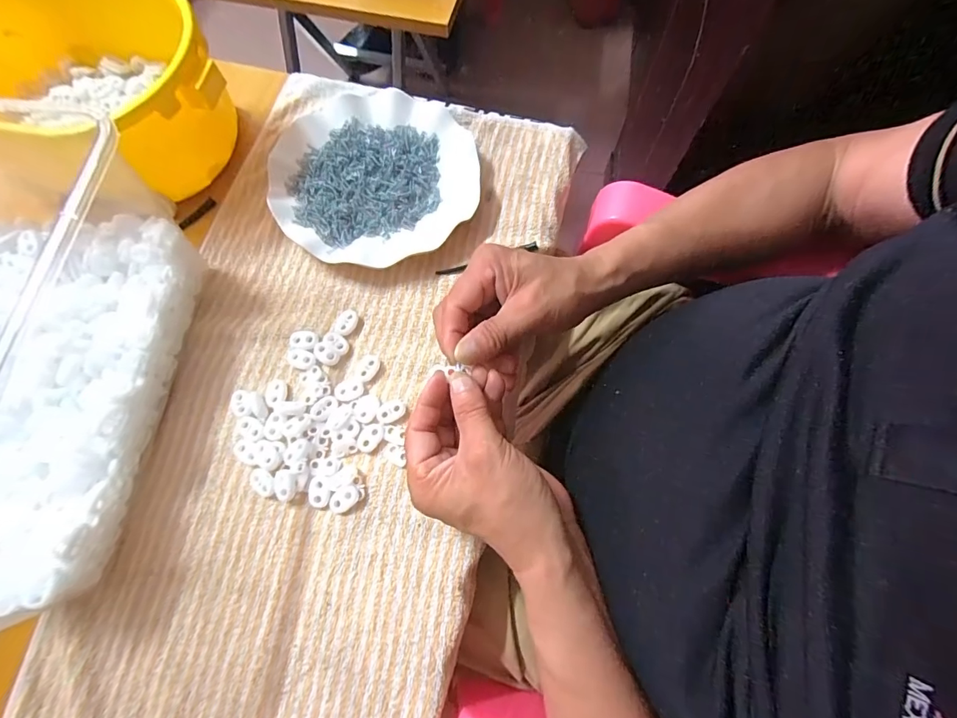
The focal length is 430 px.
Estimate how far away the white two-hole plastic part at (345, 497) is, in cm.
31.2
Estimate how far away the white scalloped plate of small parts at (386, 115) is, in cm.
39.1
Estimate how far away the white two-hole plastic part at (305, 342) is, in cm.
35.0
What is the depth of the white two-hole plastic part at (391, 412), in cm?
33.2
